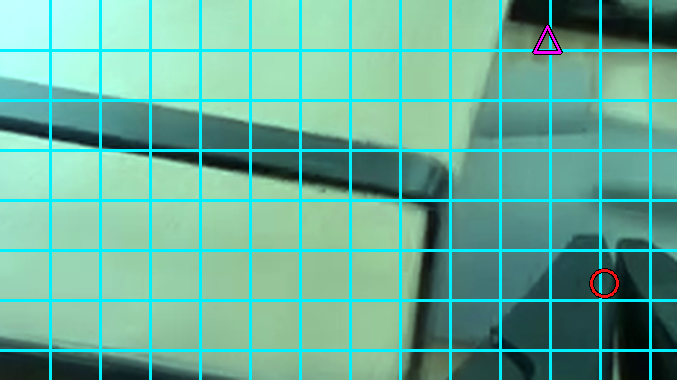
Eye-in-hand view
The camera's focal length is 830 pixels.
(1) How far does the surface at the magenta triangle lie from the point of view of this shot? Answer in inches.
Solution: 24.0 inches
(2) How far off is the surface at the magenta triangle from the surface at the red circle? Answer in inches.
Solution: 21.8 inches
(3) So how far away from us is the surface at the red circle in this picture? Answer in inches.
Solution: 3.4 inches
